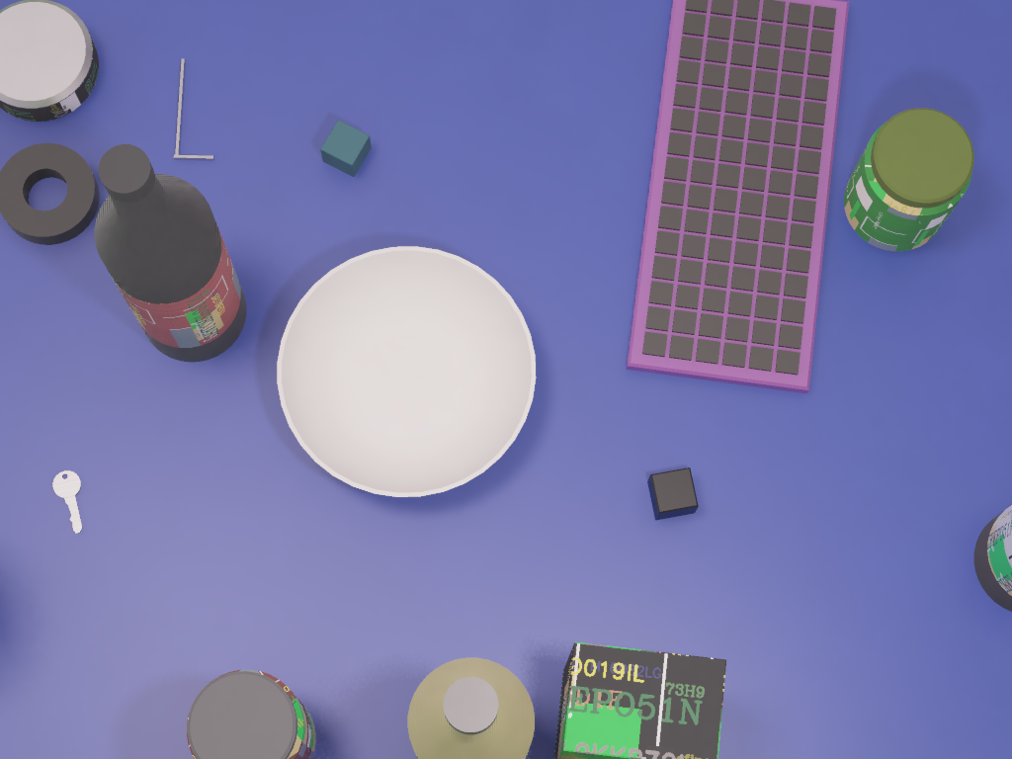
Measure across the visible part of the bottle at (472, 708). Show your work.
Physical size ≈ 7.3 cm
Edges: (409, 708), (533, 708)
Size in pixels = 533 − 409 = 124 px
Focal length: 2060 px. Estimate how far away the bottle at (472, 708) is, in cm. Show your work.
Depth = focal length × physical size ÷ size in pixels = 2060 × 7.3 ÷ 124 = 121.3 cm
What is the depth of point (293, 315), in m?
1.425
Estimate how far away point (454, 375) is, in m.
1.466
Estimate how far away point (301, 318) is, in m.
1.432
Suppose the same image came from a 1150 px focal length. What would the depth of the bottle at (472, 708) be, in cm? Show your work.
Depth = focal length × physical size ÷ size in pixels = 1150 × 7.3 ÷ 124 = 67.7 cm
